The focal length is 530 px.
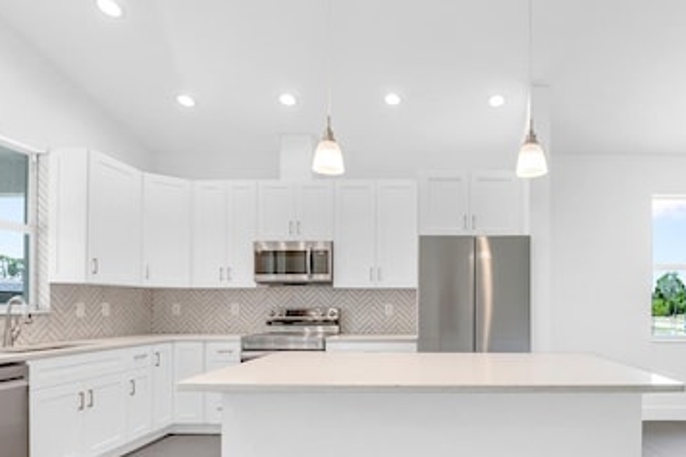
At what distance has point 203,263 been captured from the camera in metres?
5.73

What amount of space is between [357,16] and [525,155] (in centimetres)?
222

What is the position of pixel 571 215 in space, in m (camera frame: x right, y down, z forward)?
(2.56, -0.16, 5.56)

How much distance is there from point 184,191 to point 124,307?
1323mm

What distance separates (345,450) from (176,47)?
372cm

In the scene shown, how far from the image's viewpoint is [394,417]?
241cm

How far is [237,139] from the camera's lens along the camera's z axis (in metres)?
6.08

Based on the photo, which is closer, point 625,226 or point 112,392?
point 112,392

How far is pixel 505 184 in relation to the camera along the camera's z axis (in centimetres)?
487

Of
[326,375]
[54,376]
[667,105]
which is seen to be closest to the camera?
[326,375]

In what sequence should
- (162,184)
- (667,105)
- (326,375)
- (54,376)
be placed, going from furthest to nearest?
(162,184) → (667,105) → (54,376) → (326,375)

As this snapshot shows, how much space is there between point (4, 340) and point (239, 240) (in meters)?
2.09

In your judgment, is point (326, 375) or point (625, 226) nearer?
point (326, 375)

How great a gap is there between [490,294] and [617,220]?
214 cm

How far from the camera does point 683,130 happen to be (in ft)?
16.5

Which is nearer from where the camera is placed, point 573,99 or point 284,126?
point 573,99

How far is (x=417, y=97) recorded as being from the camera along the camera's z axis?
5.01 metres

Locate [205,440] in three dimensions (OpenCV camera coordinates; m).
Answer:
(-1.25, 1.99, 5.00)

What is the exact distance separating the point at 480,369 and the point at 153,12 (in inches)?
146

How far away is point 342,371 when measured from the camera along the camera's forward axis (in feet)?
8.22

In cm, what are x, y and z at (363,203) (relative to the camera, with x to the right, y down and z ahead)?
(25, -23, 544)

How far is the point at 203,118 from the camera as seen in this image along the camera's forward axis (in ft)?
19.0

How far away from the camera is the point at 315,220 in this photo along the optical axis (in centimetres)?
554
